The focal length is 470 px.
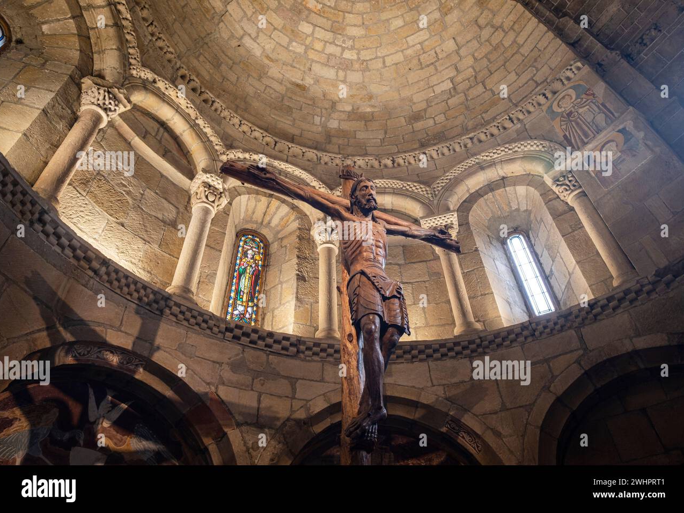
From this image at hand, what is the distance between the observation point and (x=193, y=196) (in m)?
7.37

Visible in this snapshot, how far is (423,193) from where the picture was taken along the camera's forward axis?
8.76 m

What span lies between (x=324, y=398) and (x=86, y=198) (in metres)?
4.09

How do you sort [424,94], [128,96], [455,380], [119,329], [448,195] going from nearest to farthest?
[119,329], [455,380], [128,96], [448,195], [424,94]

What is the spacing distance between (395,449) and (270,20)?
922cm

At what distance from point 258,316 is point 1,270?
12.3ft

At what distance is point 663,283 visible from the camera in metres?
5.45

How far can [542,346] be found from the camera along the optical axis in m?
5.89

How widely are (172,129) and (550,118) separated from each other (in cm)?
670

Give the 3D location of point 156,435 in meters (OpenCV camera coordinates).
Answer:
(-1.96, 1.89, 4.97)

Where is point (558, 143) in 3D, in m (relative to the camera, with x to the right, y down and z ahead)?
(3.76, -1.97, 8.13)

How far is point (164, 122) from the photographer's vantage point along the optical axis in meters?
7.99

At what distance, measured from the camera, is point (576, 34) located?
833 cm

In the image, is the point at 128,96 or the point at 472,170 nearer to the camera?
the point at 128,96

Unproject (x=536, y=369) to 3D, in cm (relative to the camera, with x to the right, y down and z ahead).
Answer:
(238, 138, 572)

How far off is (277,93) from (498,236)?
5.64m

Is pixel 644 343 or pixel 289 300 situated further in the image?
pixel 289 300

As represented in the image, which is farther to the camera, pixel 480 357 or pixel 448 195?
pixel 448 195

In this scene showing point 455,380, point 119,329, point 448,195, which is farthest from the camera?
point 448,195

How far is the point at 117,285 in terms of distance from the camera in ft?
16.9

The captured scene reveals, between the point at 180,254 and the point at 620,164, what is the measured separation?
21.4 ft

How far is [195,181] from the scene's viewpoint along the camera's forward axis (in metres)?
7.48

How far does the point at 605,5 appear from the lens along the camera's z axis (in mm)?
8019
